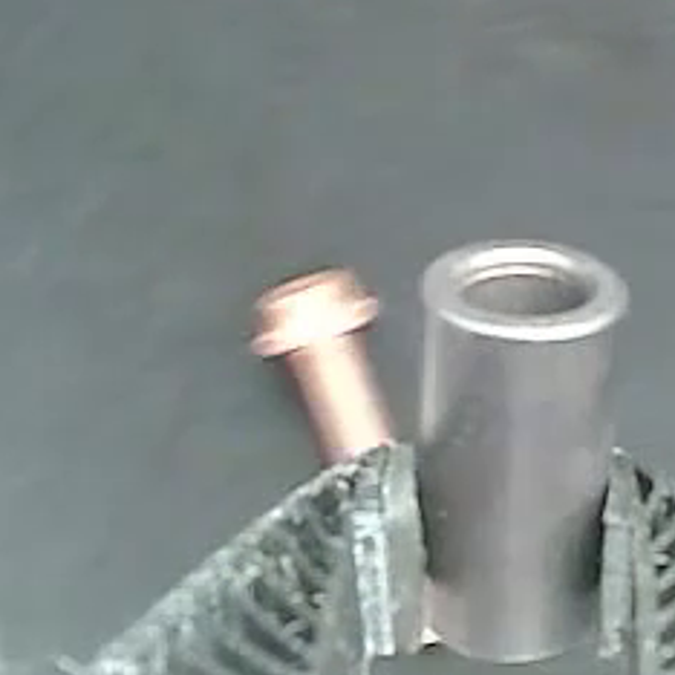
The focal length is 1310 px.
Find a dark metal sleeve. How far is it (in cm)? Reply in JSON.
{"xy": [543, 350], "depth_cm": 11.4}
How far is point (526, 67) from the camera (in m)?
0.251
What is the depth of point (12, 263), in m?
0.266
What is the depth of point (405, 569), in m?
0.123
